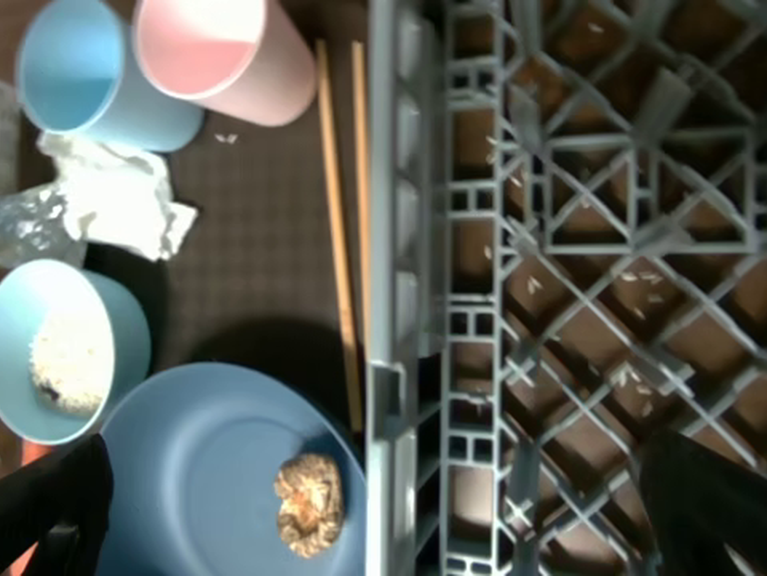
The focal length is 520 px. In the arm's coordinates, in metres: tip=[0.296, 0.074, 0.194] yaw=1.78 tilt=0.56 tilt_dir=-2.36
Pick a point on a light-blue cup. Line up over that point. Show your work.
Light-blue cup: at (87, 93)
Where the gripper would land: (495, 364)
Offset right in the image: about -0.237 m
Offset up in the image: about 0.158 m
Image right, in the arm's axes = (cos(yaw), sin(yaw)) = (cos(1.78), sin(1.78)) = (-0.208, 0.978)
Image up, in the arm's axes = (-sin(yaw), cos(yaw)) = (-0.978, -0.208)
Move = offset right * image right + offset up * image up = -0.237 * (-0.208, 0.978) + 0.158 * (-0.978, -0.208) = (-0.105, -0.265) m
New position = tip + move = (0.296, 0.074) + (-0.105, -0.265) = (0.191, -0.191) m
Distance to move = sqrt((-0.105)^2 + (-0.265)^2) = 0.285 m
Lined up before moving (within 0.02 m)? 0.285 >= 0.02, so no
